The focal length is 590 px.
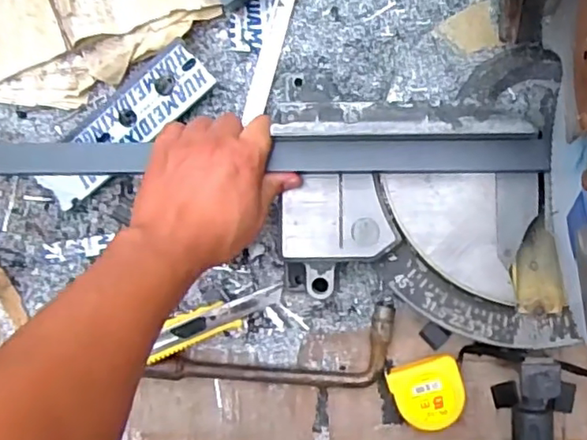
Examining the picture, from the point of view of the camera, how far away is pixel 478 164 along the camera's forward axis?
526 millimetres

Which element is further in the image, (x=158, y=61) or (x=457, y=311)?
(x=158, y=61)

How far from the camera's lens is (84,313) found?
371mm

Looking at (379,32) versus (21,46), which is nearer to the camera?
(379,32)

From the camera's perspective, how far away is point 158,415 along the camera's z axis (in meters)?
0.649

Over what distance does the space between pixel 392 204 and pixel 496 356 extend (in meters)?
0.194

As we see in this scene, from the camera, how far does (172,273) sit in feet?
1.425

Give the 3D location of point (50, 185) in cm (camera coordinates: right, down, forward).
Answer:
(-25.1, -3.7, 66.2)

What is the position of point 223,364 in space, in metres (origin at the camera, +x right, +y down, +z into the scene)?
(-0.068, 0.147, 0.630)

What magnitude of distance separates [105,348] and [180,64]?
346 millimetres

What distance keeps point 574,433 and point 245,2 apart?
1.843ft

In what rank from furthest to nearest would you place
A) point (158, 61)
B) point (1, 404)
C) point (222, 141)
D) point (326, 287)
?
point (158, 61)
point (326, 287)
point (222, 141)
point (1, 404)

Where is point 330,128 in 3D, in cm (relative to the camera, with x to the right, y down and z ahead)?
(3.1, -7.5, 48.1)

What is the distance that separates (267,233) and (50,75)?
297mm

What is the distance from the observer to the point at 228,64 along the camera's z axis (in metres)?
0.641

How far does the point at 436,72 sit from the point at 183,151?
233 millimetres

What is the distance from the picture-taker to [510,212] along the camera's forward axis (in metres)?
0.521

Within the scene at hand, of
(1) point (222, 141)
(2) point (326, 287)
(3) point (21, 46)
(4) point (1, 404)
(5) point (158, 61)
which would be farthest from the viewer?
(3) point (21, 46)

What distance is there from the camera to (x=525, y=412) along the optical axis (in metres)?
0.545

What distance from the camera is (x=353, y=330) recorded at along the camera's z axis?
24.10 inches

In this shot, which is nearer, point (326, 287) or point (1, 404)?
point (1, 404)

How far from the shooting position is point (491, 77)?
0.500m

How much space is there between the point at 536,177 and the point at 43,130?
52.4 centimetres
